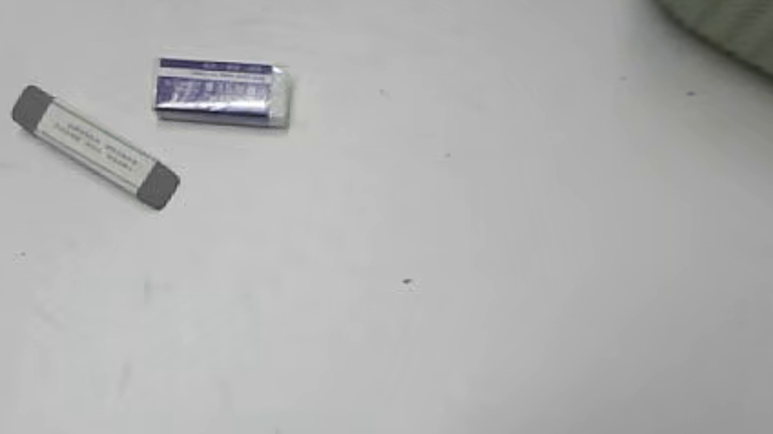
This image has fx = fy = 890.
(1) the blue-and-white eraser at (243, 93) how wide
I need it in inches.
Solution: The blue-and-white eraser at (243, 93) is roughly 0.8 in across.
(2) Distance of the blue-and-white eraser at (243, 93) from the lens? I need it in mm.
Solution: From where the picture was taken, the blue-and-white eraser at (243, 93) is about 321 mm away.
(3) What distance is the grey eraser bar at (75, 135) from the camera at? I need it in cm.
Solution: Seen from the camera, the grey eraser bar at (75, 135) lies at a depth of 32.5 cm.
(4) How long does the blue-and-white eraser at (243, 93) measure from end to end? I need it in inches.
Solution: Physically, the blue-and-white eraser at (243, 93) is about 1.9 in in length.
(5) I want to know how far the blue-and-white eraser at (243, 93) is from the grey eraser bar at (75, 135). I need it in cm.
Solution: The blue-and-white eraser at (243, 93) and the grey eraser bar at (75, 135) are 6.3 cm apart.
